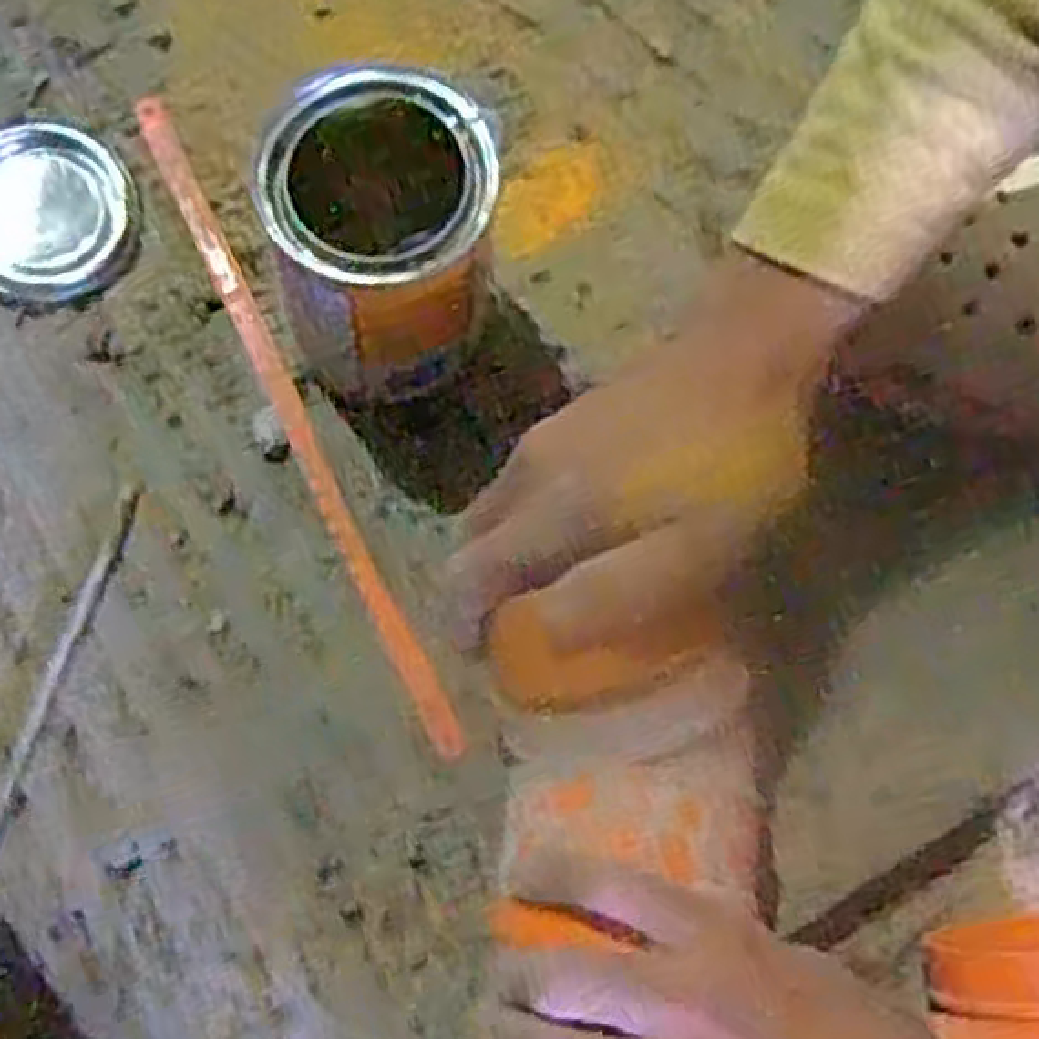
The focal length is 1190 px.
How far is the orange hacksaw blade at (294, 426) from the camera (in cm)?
49.2
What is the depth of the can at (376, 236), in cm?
45.1
